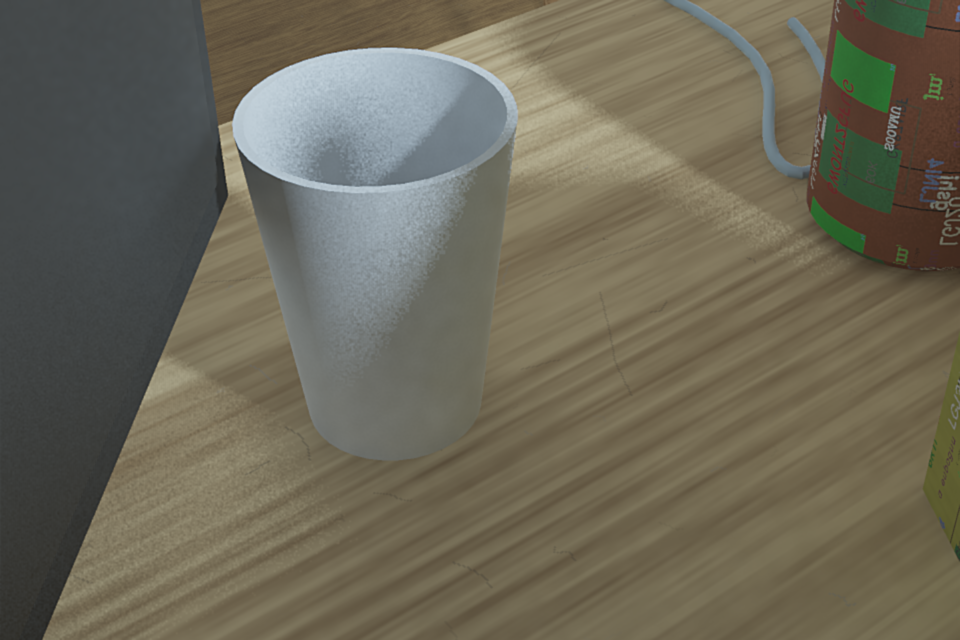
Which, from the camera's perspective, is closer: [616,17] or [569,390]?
[569,390]

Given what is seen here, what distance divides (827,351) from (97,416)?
0.272m

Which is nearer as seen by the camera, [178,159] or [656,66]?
[178,159]

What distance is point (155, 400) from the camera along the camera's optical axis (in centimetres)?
49.6

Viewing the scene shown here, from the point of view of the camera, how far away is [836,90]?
526mm

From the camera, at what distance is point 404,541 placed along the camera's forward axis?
44.3 cm

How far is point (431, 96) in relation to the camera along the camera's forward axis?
0.460 meters

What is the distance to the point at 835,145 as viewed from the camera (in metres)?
0.535

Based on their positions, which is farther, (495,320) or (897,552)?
(495,320)

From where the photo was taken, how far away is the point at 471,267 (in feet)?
1.405

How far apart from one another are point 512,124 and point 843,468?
154 mm

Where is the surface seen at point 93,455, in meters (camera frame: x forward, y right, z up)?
(0.332, -0.087, -0.031)

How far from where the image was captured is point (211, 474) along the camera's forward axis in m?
0.467

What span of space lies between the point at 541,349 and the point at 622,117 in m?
0.163

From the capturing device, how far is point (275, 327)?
52.6 centimetres

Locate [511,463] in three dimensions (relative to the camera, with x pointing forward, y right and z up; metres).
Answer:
(0.469, 0.010, -0.046)

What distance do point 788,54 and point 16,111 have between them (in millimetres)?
469

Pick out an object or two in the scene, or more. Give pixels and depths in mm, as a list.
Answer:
- cup (383, 251): 408 mm
